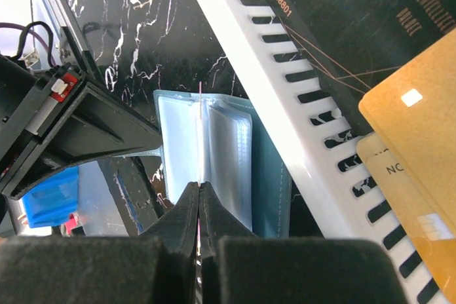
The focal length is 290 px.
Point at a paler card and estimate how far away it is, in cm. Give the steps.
Position in the image: (416, 212)
Endpoints: (405, 232), (435, 211)
Size in the image = √((435 - 405)² + (232 - 211)²) = 37 px
Actual size ≈ 1.2 cm
Distance from the camera = focal length · actual size / size in the image = 290 · 1.2 / 37 = 9.4 cm
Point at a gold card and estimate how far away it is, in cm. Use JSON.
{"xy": [436, 114], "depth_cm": 8.1}
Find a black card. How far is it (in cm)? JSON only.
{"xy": [331, 35], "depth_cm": 10.5}
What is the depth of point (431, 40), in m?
0.081
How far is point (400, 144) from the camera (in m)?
0.090
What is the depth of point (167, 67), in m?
0.228
